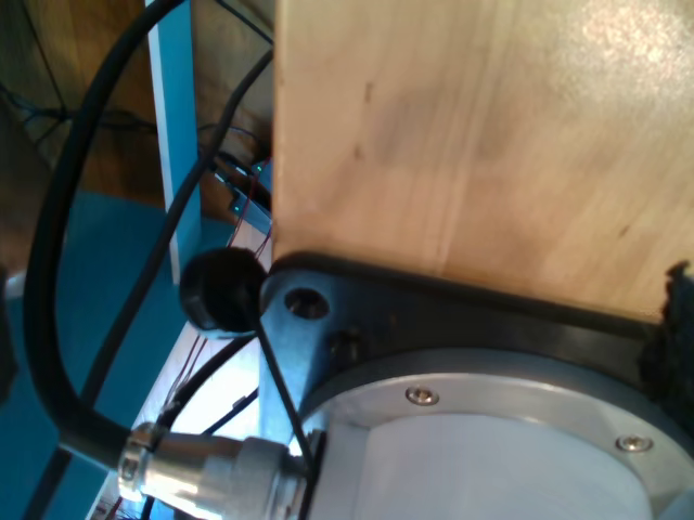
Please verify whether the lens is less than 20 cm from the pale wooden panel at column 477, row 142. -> Yes.
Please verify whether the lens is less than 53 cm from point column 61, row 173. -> Yes.
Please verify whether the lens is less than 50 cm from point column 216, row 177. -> No.
